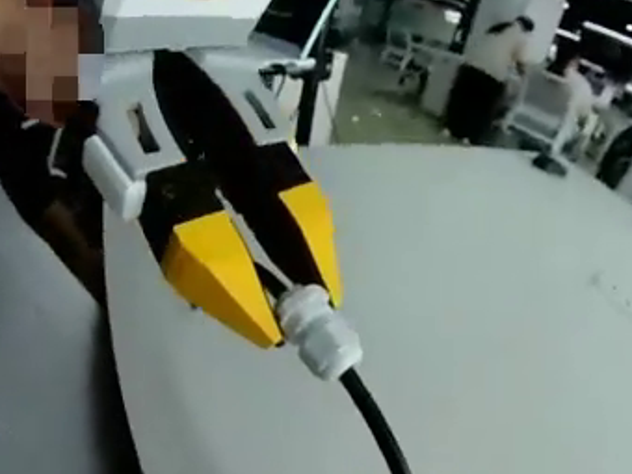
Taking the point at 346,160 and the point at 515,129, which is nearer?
the point at 346,160

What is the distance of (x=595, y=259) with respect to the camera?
1.701 feet

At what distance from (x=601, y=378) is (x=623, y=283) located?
0.868 feet

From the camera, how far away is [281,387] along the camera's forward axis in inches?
10.81

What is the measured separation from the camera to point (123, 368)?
269 mm

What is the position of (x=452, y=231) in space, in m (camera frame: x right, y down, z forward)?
(0.181, -0.010, 0.504)

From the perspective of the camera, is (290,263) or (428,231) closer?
(290,263)

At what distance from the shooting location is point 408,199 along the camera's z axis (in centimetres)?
56.2

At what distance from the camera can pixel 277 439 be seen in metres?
0.24

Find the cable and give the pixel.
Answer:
(393, 441)

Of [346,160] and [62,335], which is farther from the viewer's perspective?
[346,160]

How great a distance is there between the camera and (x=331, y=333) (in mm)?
115

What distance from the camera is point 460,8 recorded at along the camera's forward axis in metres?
4.45

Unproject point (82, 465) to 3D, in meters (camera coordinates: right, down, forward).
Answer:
(-0.165, 0.136, 0.195)

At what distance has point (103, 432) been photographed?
0.744 feet

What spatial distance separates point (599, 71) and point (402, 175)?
371.8cm

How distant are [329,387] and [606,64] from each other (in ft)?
14.41

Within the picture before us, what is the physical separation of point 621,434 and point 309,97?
767mm
